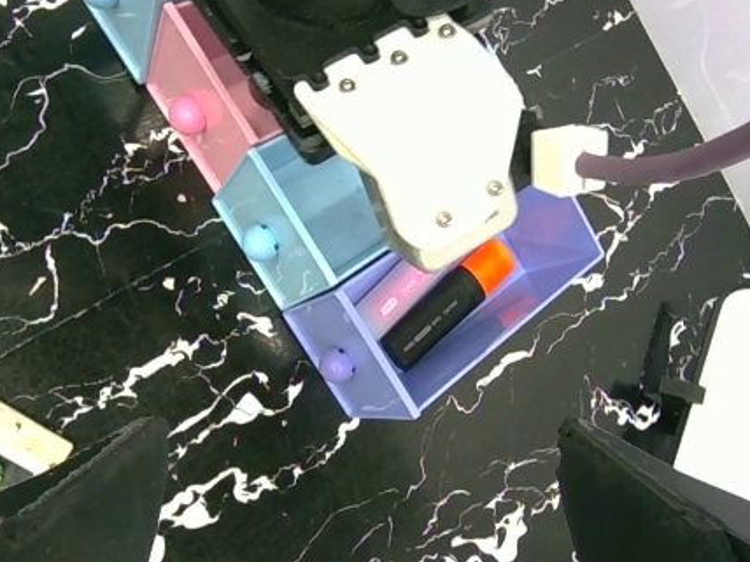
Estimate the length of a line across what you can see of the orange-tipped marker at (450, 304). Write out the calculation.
Real size ≈ 2.7 cm
Endpoints: (435, 287), (464, 320)
Apparent size = √((464 - 435)² + (320 - 287)²) = 44 px
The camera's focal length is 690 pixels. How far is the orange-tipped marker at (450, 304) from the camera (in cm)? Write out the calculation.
Distance from the camera = focal length · real size / apparent size = 690 · 2.7 / 44 = 42.3 cm
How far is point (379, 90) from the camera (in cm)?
21.9
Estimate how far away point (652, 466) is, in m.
0.112
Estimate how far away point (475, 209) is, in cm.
21.6
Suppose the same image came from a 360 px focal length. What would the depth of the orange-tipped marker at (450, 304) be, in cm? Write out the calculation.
Distance from the camera = focal length · real size / apparent size = 360 · 2.7 / 44 = 22.1 cm
